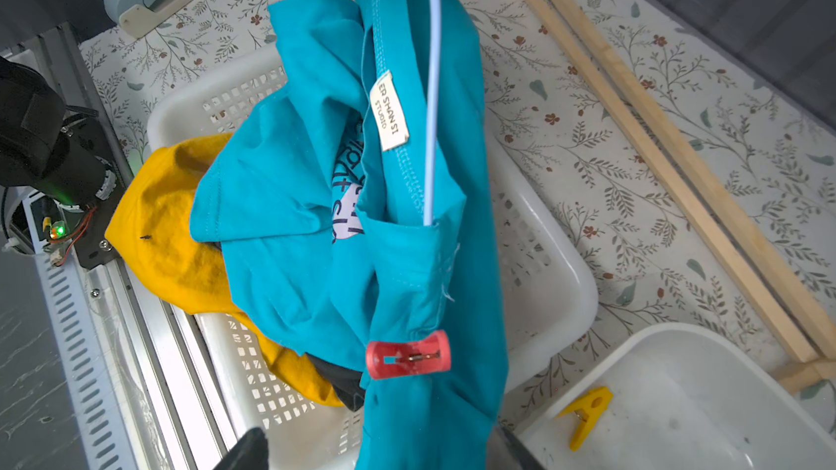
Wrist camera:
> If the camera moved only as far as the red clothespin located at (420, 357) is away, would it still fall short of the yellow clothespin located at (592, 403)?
yes
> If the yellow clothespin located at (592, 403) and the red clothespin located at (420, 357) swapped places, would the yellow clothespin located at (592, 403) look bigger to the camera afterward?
yes
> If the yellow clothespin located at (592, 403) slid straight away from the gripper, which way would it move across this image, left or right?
right
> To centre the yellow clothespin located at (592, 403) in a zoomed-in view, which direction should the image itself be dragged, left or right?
left
